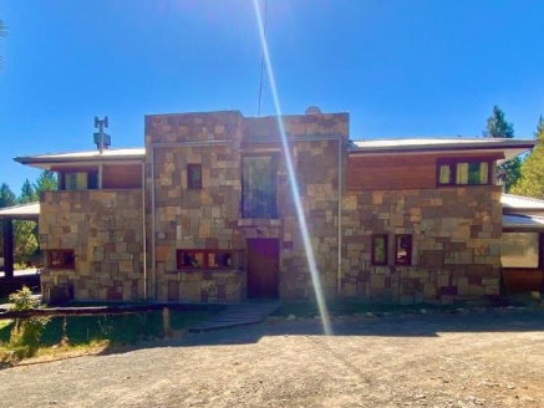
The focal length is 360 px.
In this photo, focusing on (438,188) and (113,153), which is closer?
(438,188)

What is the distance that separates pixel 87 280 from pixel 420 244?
1291 cm

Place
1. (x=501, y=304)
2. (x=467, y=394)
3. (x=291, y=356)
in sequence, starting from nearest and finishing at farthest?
1. (x=467, y=394)
2. (x=291, y=356)
3. (x=501, y=304)

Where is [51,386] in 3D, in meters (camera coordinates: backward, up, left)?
(-6.82, -3.35, 4.05)

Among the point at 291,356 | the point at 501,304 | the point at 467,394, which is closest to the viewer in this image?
the point at 467,394

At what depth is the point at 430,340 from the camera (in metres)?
8.54

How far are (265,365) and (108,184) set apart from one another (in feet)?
35.1

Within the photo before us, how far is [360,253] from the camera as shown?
13.3 metres

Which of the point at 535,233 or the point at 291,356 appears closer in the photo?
the point at 291,356

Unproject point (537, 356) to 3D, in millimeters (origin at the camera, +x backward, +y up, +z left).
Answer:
(-7133, -3057, -5331)

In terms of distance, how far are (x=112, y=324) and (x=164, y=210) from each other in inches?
171

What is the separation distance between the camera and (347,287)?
43.5 feet

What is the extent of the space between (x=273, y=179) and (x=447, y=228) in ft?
21.6

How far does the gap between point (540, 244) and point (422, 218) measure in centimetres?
485

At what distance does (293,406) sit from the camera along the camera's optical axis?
17.7ft

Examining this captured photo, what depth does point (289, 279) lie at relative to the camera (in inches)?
534

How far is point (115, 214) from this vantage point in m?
14.4

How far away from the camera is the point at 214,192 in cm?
1371

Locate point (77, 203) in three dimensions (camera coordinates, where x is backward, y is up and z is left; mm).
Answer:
(-14650, 42, 7751)

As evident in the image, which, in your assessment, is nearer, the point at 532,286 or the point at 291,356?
the point at 291,356

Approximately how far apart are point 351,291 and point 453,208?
15.5 ft

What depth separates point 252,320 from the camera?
36.7ft

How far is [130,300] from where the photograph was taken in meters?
14.2
